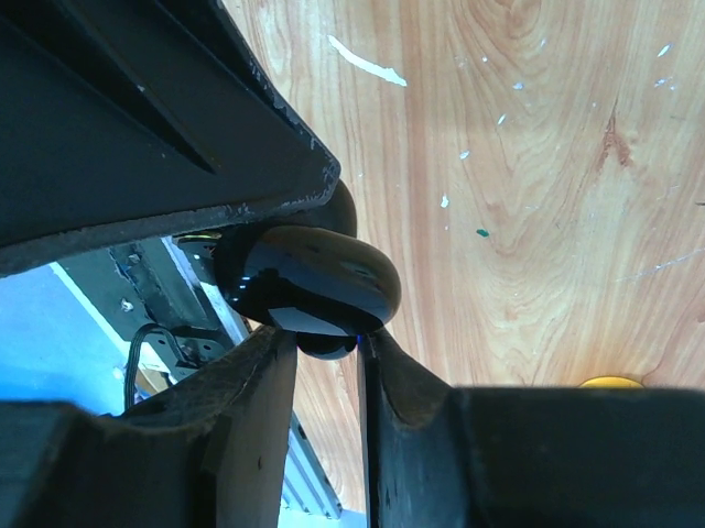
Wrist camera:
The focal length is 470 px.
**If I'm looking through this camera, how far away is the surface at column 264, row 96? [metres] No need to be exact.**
Approx. 0.10 metres

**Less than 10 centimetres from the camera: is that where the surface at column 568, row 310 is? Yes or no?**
No

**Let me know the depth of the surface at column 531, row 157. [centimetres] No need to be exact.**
Approx. 19 centimetres

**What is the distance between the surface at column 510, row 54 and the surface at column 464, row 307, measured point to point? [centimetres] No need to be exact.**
Approx. 14 centimetres

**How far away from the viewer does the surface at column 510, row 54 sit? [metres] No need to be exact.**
Approx. 0.17 metres

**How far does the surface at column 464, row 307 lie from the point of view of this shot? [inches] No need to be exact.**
Approx. 11 inches

